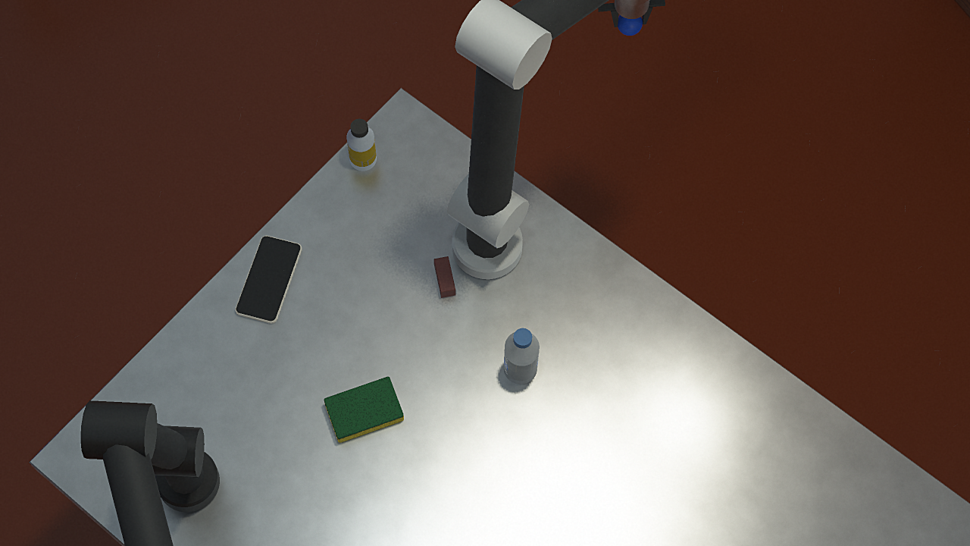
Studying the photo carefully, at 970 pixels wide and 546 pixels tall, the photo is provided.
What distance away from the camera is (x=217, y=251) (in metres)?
3.560

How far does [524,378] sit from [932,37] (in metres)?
1.652

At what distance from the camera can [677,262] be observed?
140.10 inches

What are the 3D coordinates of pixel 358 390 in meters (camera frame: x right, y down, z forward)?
(-0.207, 0.193, 2.678)

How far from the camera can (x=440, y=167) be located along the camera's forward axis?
2882mm

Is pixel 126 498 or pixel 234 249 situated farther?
pixel 234 249

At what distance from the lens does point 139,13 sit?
381.7 centimetres

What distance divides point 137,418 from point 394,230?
2.713 feet

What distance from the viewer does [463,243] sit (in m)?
2.781

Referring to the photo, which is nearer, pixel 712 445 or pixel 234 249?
pixel 712 445

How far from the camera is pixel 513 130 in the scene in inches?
95.36

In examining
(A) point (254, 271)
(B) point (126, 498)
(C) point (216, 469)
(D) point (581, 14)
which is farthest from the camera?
(A) point (254, 271)

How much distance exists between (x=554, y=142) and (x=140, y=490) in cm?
180.0

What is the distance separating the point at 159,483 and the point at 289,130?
127.6cm

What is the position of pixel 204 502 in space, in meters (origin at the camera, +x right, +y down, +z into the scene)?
(-0.447, 0.365, 2.597)

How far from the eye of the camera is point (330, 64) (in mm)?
3762

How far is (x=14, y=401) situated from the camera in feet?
11.188

